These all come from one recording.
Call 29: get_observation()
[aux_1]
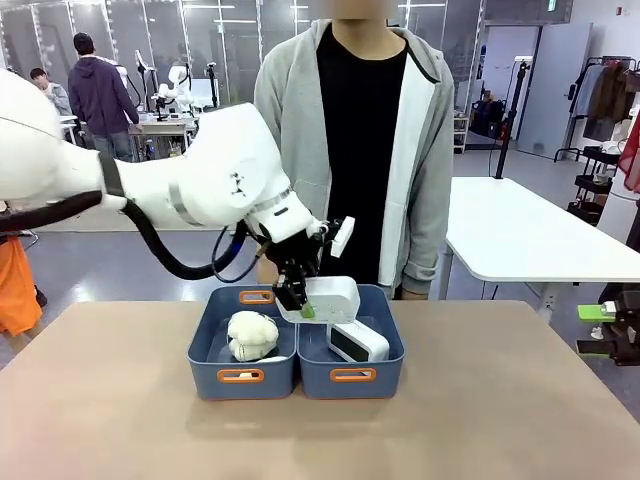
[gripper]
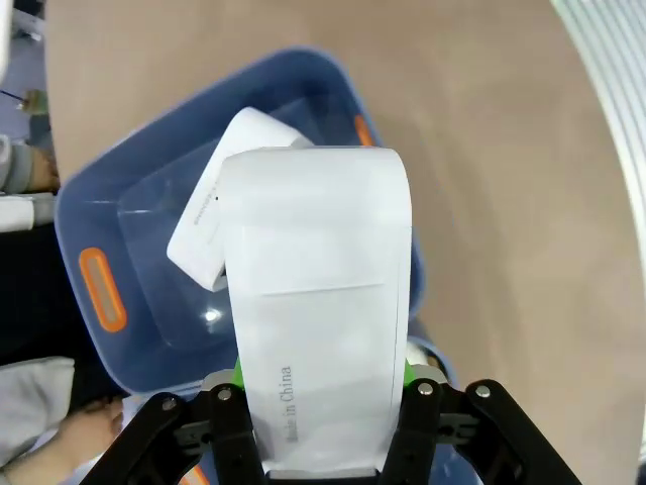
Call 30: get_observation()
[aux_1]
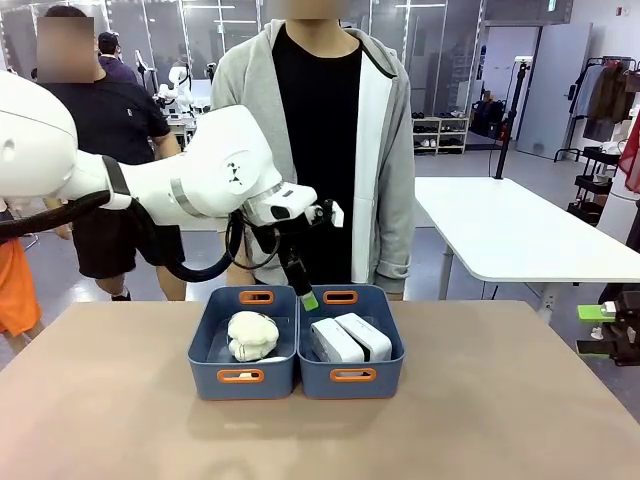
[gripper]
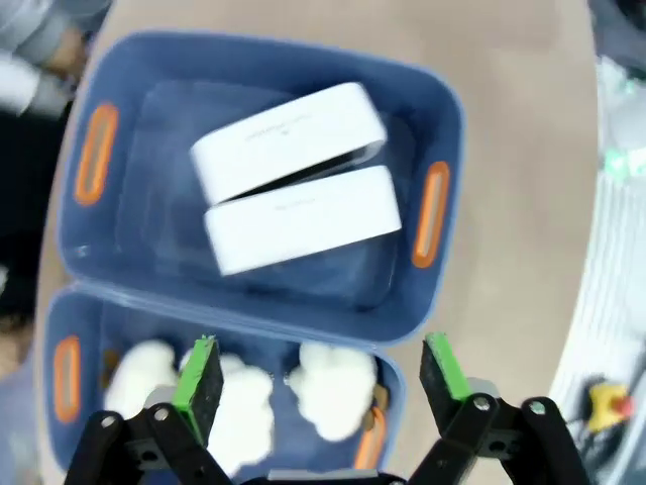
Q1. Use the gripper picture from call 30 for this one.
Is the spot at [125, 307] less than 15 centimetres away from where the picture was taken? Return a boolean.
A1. False

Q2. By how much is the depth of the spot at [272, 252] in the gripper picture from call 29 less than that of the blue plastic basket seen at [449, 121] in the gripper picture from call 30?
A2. 15.8 centimetres.

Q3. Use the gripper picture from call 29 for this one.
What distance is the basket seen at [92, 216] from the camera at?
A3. 31.0 centimetres.

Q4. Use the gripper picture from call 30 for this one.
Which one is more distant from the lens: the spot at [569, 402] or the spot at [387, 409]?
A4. The spot at [569, 402].

